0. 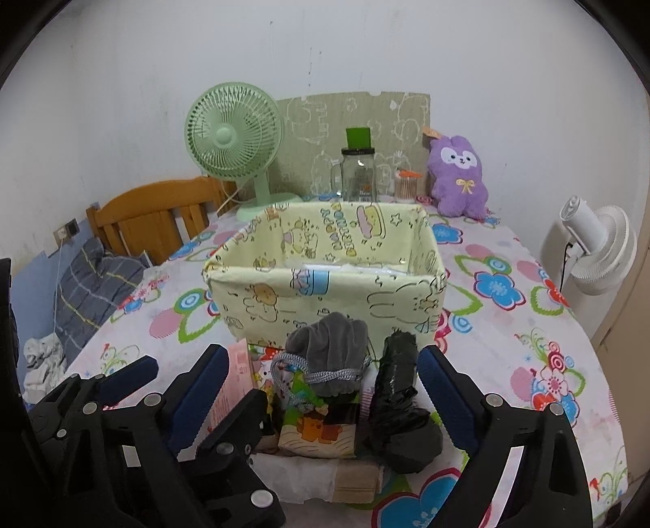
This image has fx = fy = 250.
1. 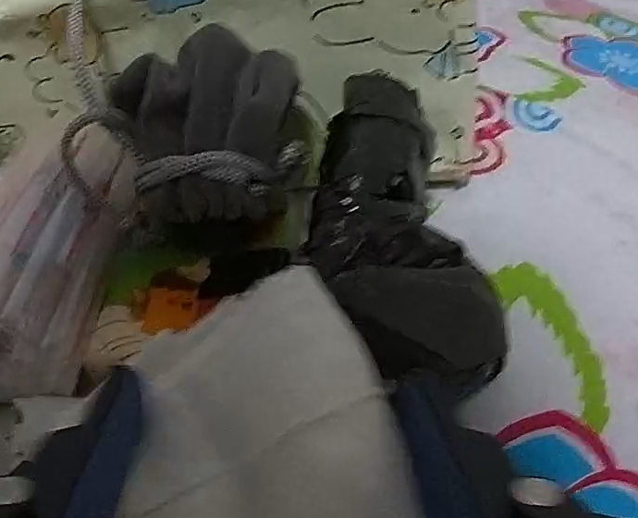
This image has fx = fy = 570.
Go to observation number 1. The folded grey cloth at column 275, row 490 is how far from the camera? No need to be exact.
roughly 10 cm
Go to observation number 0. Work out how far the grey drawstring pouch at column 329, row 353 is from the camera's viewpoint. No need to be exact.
roughly 16 cm
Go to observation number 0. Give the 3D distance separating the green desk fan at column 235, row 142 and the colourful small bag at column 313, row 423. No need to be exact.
roughly 47 cm
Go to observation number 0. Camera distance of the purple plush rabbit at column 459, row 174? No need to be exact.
roughly 45 cm
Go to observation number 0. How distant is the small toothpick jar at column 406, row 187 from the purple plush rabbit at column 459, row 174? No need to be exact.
roughly 13 cm
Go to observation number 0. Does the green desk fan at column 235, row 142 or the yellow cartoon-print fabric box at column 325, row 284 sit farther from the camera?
the green desk fan
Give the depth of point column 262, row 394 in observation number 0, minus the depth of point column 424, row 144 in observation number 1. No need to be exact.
-5 cm
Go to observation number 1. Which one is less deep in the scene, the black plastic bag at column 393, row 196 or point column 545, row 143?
the black plastic bag at column 393, row 196
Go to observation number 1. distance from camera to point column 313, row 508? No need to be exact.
roughly 9 cm
